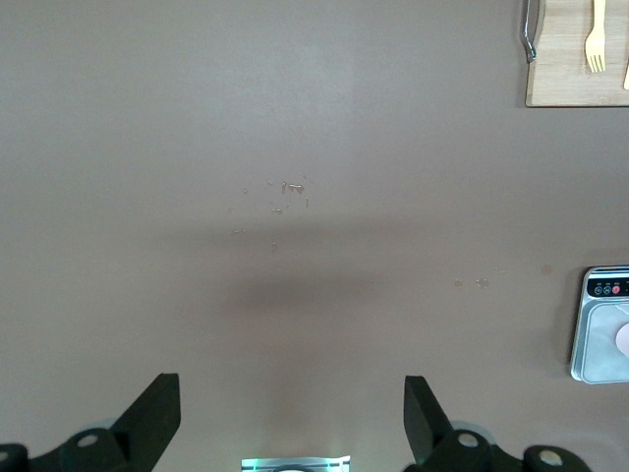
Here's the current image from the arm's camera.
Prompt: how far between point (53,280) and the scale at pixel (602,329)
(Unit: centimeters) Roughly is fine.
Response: ~87 centimeters

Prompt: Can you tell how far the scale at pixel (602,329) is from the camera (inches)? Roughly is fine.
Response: ~24 inches

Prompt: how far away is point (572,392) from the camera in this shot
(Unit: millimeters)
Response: ~672 millimeters

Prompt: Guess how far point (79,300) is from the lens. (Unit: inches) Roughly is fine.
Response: ~23 inches

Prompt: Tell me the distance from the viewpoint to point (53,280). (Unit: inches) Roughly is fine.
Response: ~23 inches

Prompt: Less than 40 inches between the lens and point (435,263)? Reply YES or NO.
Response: YES

